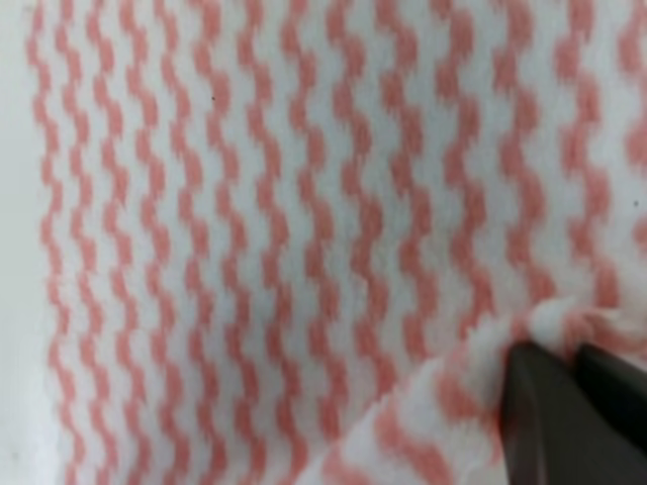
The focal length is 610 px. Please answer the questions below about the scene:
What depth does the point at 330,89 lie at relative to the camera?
0.500 feet

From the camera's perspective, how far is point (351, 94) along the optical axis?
151mm

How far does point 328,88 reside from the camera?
0.153m
